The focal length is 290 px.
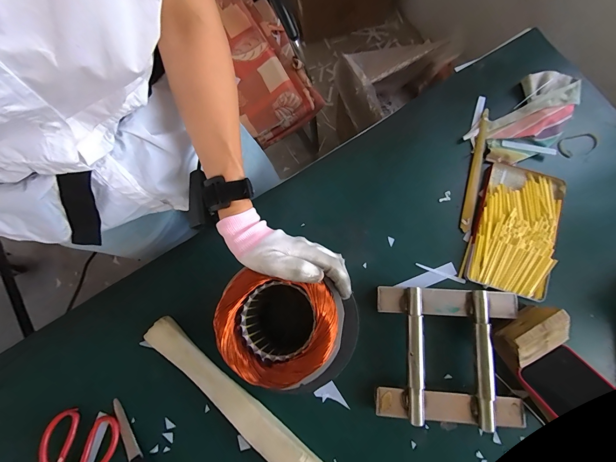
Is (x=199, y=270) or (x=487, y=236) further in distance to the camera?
(x=199, y=270)

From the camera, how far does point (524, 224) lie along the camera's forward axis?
0.454 m

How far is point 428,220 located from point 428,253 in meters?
0.057

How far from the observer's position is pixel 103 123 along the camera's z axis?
0.898ft

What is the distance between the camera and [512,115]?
48.7 centimetres

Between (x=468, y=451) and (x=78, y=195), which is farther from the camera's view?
(x=468, y=451)

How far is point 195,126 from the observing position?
0.311m

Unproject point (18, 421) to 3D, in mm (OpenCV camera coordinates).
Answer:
(-429, 282, 437)

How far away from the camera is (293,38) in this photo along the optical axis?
0.731m

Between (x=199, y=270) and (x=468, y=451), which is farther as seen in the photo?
(x=199, y=270)

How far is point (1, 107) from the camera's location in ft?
0.604

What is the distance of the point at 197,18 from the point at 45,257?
4.854ft

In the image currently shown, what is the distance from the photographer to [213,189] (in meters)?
0.322

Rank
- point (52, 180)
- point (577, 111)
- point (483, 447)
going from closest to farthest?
1. point (52, 180)
2. point (483, 447)
3. point (577, 111)

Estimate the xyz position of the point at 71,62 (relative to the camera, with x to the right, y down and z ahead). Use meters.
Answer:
(-0.149, -0.106, 0.185)

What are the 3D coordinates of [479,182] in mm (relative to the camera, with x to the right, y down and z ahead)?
(285, -80, 488)

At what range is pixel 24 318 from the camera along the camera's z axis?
1.044 m

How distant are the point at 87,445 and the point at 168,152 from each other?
438 millimetres

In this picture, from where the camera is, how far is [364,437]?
0.419 meters

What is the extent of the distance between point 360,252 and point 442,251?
0.128 m

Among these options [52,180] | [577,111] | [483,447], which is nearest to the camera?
[52,180]

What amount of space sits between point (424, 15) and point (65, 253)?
1911mm

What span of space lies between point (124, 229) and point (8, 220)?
6.14 inches
